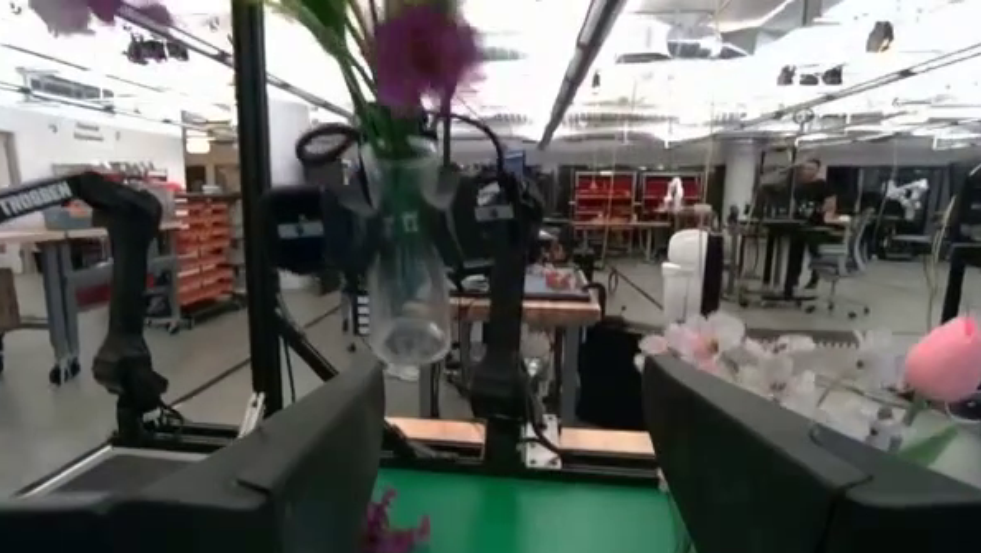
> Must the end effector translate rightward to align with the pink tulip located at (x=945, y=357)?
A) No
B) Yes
B) Yes
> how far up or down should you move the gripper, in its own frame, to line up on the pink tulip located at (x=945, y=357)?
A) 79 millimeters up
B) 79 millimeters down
B) 79 millimeters down
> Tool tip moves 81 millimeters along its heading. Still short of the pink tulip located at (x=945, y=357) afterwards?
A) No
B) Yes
B) Yes
